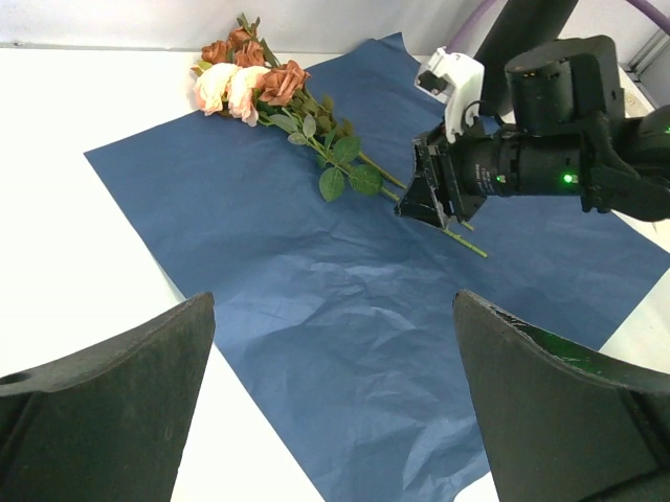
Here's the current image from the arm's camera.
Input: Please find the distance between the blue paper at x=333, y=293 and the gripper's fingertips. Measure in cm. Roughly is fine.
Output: 30
